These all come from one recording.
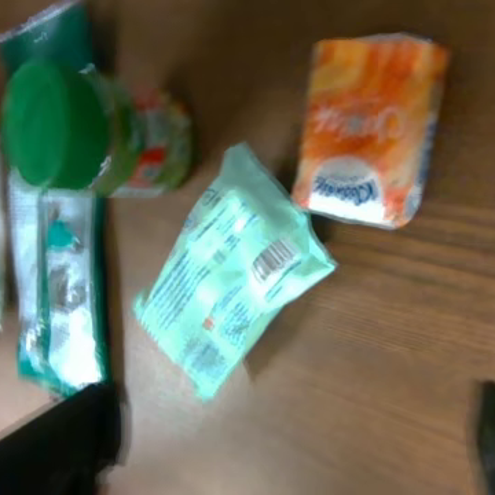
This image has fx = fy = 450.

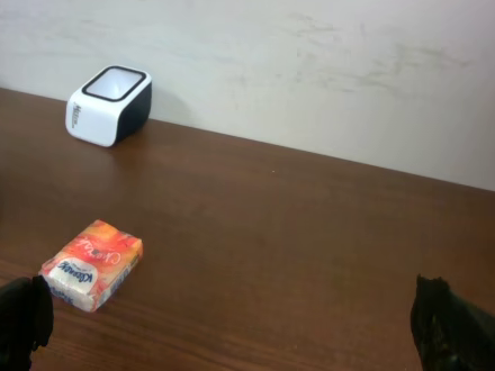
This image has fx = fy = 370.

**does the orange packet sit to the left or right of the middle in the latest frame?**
left

